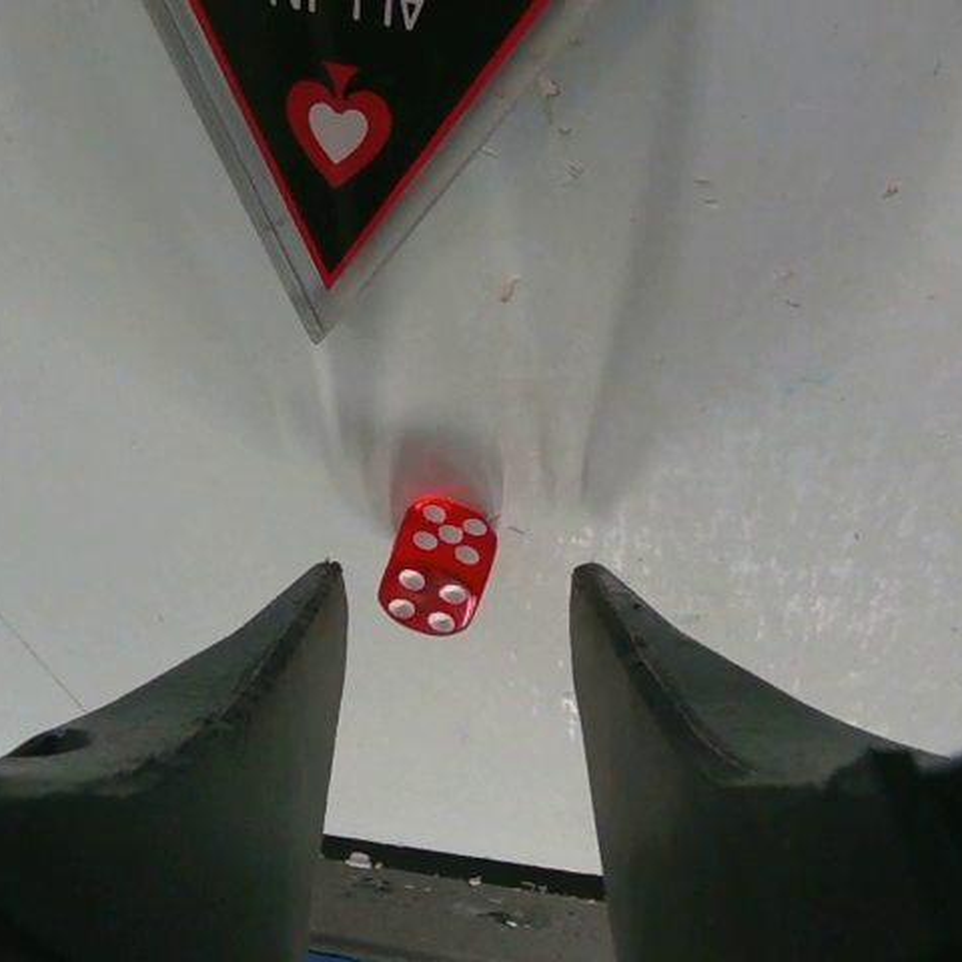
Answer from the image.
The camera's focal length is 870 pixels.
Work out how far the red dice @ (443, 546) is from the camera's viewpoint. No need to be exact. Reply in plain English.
The red dice @ (443, 546) has a depth from the camera of 6 inches.
